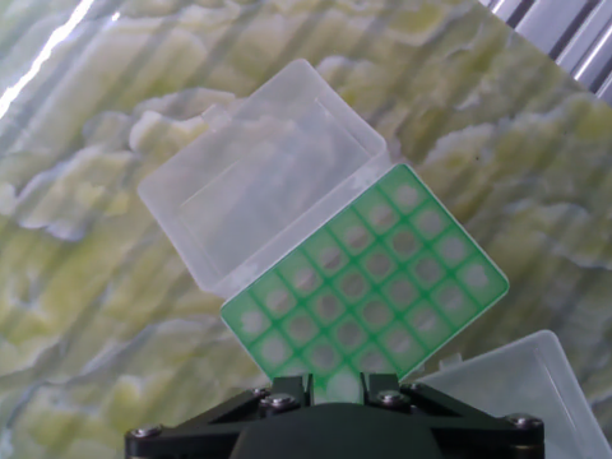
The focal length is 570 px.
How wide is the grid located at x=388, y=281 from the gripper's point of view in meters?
0.084 m
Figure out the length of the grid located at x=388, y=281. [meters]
0.122 m
